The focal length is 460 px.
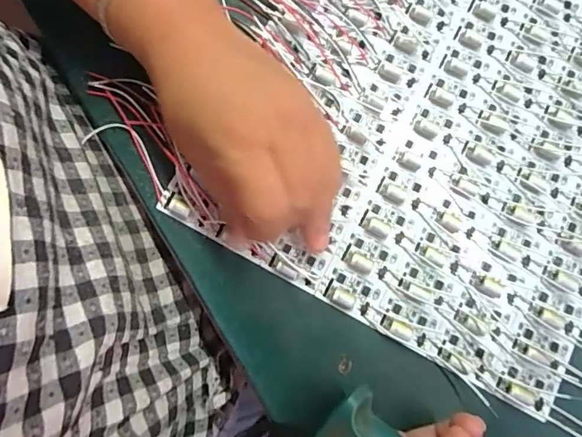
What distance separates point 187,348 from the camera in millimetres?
282

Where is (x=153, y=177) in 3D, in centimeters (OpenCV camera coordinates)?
(-8.1, -2.5, 27.1)

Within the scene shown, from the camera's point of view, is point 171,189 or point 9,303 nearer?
point 9,303

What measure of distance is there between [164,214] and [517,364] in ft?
0.702

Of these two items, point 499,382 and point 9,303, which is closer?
point 9,303

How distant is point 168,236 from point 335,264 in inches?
3.84

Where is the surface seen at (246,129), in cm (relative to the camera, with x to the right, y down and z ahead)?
(-1.9, -4.0, 19.7)

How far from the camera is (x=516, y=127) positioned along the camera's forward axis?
0.889 feet

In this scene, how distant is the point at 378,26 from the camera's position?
27.8 centimetres

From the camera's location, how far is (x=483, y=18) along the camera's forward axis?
0.914ft

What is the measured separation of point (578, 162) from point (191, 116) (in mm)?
226

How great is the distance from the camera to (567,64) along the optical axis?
274mm

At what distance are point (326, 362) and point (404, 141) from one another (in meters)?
0.135

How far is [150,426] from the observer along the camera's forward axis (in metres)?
0.249

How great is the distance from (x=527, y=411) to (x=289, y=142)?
19.3cm

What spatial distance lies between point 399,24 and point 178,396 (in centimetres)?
25.9

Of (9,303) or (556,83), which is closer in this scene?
(9,303)

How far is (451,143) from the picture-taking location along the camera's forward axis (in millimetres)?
271

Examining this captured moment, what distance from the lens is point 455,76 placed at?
10.77 inches

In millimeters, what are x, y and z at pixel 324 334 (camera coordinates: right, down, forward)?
(19, 63, 262)

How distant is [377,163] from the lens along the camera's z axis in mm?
270
